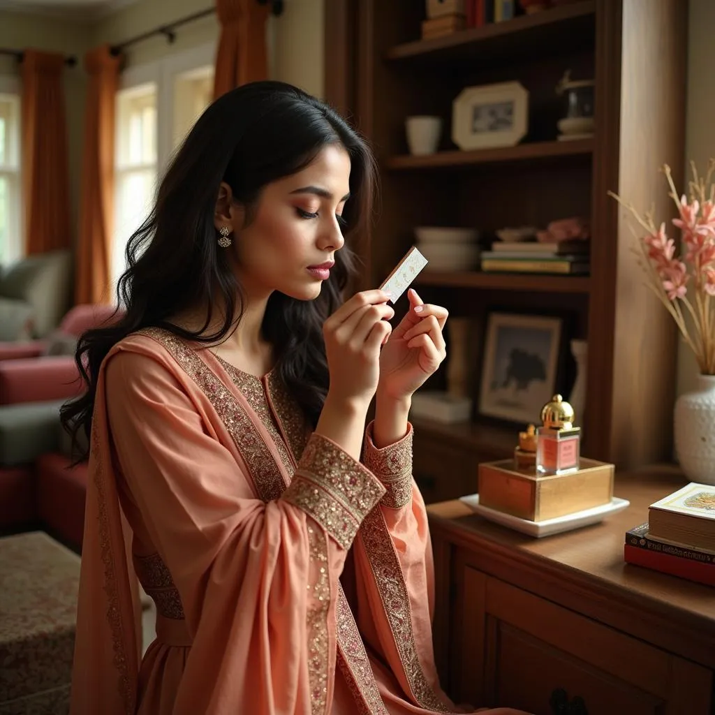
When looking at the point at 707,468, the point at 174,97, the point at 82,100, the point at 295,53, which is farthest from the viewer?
the point at 82,100

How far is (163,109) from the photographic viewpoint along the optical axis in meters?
4.69

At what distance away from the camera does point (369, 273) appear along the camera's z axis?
2.49 metres

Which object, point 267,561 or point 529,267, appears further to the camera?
point 529,267

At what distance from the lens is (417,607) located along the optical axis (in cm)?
141

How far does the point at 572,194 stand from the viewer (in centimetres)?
240

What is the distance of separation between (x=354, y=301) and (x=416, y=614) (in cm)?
56

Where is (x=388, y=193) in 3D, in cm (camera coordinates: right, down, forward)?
(9, -50, 256)

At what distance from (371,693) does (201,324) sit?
613 millimetres

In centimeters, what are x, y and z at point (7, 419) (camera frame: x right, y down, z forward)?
(-150, 27, 362)

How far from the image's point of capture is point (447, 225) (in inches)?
108

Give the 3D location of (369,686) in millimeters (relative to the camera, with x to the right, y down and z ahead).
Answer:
(18, 493, 1270)

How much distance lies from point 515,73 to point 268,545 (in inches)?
75.2

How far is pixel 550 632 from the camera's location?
1356 millimetres

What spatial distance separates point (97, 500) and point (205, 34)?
3569mm

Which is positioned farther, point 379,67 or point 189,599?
point 379,67

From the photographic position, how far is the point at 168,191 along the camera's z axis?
130 centimetres

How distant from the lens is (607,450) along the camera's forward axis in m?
1.87

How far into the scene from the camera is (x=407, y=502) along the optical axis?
1.38 m

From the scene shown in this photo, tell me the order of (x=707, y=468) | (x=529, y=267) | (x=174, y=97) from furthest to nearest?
(x=174, y=97)
(x=529, y=267)
(x=707, y=468)

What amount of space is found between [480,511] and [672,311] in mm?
608

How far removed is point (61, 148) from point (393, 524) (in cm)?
521

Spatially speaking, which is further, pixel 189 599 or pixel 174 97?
pixel 174 97
